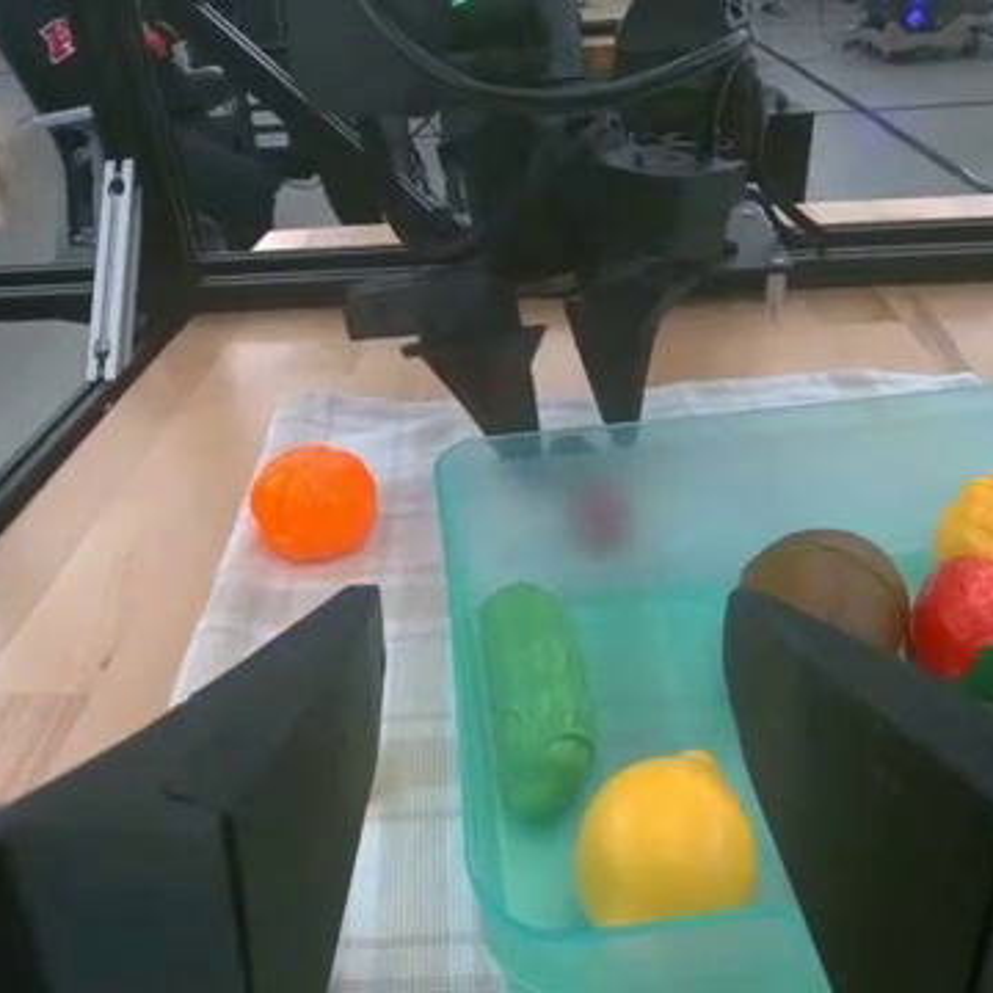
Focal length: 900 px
<question>Suppose a leash fixed at the camera lets a toy go as far as the lemon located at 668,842 at most. Could the toy get to the orange located at 313,500?</question>
<answer>no</answer>
<question>Advising a photographer using on-camera flash on two matching objects: which risks being overexposed, the lemon or the orange located at 313,500?</question>
<answer>the lemon</answer>
<question>To put the lemon on the opposite side of the orange located at 313,500 in the camera's view, should it be moved left or right?</question>
<answer>left</answer>
<question>With 12 o'clock as straight ahead, which is closer to the direction of the lemon for a viewer in front of the camera looking back at it: 3 o'clock or 9 o'clock?</question>
<answer>9 o'clock</answer>
<question>If the camera panned right, would the orange located at 313,500's distance from the centre of the view grow?</question>
<answer>yes</answer>
